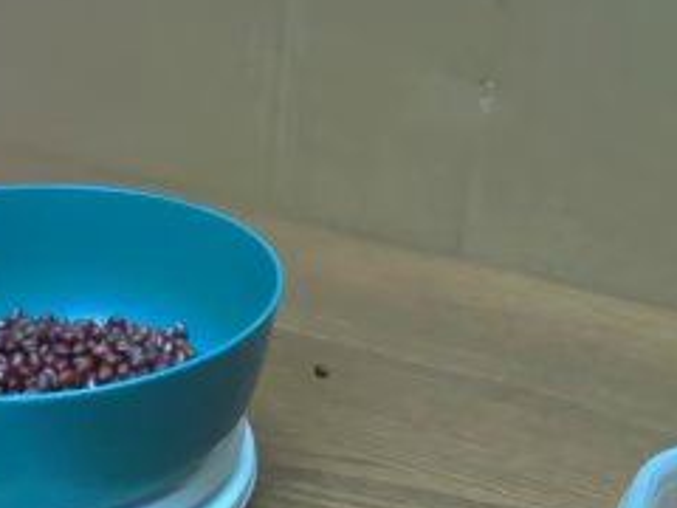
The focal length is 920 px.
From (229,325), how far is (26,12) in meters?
0.427

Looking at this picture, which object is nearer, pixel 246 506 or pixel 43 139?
pixel 246 506

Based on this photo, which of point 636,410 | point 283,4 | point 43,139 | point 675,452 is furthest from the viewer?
point 43,139

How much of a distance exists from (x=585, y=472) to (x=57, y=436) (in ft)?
0.813

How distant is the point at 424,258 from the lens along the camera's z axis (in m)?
0.639

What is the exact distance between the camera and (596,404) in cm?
47.5

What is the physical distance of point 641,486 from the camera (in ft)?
0.956

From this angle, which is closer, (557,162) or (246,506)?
(246,506)

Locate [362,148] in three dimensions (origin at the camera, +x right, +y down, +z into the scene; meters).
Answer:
(0.019, -0.072, 0.646)

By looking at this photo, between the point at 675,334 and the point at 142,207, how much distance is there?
0.339 metres

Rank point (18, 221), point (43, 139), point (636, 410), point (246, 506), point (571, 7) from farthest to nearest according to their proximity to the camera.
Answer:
point (43, 139) > point (571, 7) > point (636, 410) > point (18, 221) > point (246, 506)

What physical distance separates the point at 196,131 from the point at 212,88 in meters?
0.035

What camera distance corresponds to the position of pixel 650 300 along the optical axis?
594 mm

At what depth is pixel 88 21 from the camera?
2.311 feet

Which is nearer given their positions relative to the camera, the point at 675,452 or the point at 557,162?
the point at 675,452

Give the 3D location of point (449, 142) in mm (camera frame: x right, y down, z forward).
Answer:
(76, -74, 619)

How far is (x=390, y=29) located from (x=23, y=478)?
16.14 inches

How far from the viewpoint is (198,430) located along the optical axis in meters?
0.311

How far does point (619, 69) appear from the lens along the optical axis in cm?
55.9

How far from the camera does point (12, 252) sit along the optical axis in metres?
0.413

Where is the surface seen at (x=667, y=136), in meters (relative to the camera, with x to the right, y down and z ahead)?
(0.206, -0.074, 0.558)

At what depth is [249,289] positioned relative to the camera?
1.234 ft

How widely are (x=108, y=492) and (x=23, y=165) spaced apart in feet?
1.582
